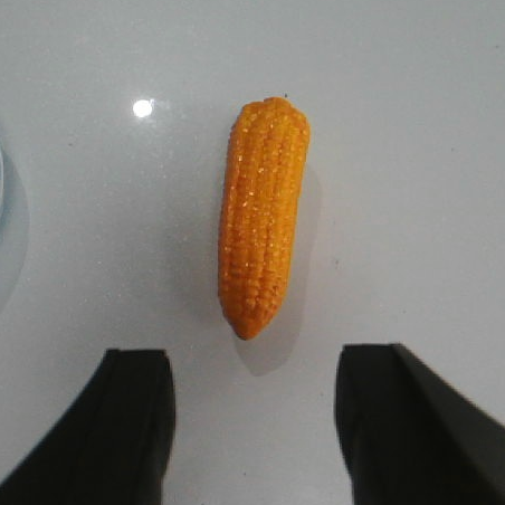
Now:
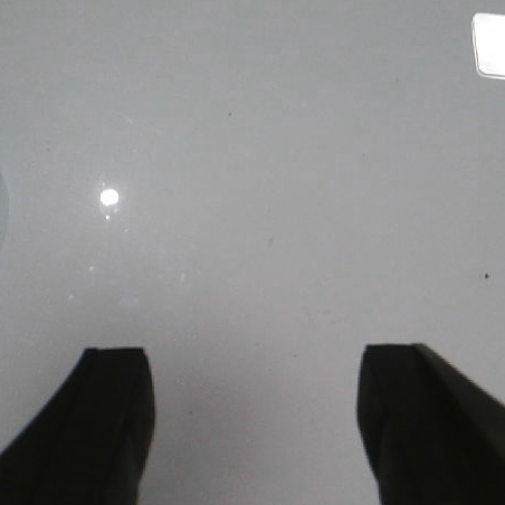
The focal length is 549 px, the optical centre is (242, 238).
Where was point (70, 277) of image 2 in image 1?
[99, 303]
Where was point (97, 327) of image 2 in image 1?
hidden
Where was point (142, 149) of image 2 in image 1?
[175, 140]
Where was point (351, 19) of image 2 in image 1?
out of view
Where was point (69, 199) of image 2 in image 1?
[94, 206]
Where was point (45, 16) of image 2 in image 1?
out of view
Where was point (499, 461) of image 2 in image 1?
on the gripper
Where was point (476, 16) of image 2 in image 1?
out of view
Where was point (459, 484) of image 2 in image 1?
on the gripper
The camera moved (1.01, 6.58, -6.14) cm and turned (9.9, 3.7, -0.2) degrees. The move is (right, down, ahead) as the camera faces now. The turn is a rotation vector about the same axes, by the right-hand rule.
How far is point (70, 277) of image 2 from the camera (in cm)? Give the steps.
In image 1: (99, 303)
Lens distortion: small
With the camera's turn undone = (99, 303) rotated by (-9.9, -3.7, 0.2) degrees = (54, 404)
Shift in y = 404 - 277 = 127 px
Pixels from centre = 404 - 238 = 166 px
Depth = (focal length × move down - pixels from centre × move ahead) / shift = (549 × 6.58 - 166 × (-6.14)) / 127 = (3612.42 - (-1019.24)) / 127 = 4631.66 / 127 = 36.5 cm
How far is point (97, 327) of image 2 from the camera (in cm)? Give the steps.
In image 1: hidden, so can't triangulate
Depth ≈ 35.1 cm
